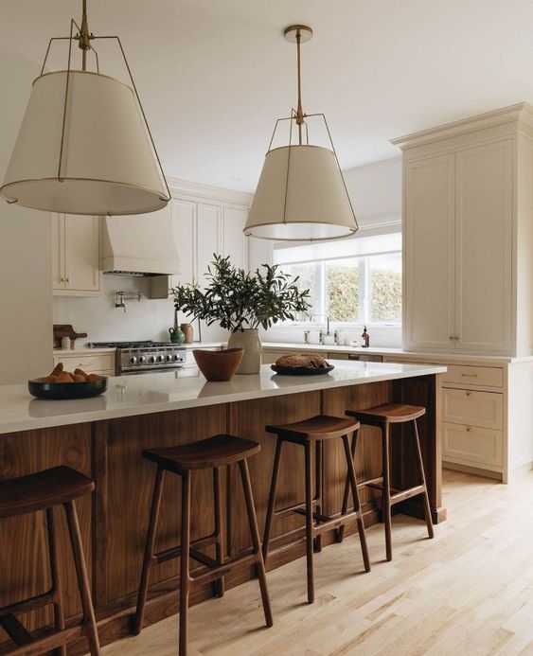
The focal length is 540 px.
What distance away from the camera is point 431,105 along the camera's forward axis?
393 centimetres

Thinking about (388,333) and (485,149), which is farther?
(388,333)

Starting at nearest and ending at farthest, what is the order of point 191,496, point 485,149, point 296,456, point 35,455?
point 35,455
point 191,496
point 296,456
point 485,149

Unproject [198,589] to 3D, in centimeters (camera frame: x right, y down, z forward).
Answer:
(-29, 111, 231)

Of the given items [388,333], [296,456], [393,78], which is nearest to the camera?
[296,456]

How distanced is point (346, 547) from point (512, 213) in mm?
2729

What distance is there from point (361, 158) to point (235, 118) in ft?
5.09

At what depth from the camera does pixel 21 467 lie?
1.84m

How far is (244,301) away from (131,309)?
3326mm

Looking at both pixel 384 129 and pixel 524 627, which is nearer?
pixel 524 627

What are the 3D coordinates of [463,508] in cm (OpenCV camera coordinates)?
(125, 114, 344)

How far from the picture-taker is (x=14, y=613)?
1704 mm

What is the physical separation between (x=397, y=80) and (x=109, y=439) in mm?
2912

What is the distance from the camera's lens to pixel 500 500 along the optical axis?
11.7 ft

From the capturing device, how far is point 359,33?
297cm

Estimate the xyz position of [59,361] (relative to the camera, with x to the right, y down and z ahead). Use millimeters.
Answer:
(-1749, 280, 4578)

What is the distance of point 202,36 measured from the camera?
302 centimetres

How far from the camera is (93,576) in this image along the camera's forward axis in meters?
2.01

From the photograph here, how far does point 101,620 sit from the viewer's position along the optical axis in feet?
6.58

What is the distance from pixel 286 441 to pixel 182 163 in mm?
3559

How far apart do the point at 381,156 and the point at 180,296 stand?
10.8 ft

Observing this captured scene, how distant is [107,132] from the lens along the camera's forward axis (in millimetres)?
1688

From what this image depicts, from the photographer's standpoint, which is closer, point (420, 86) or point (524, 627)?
point (524, 627)
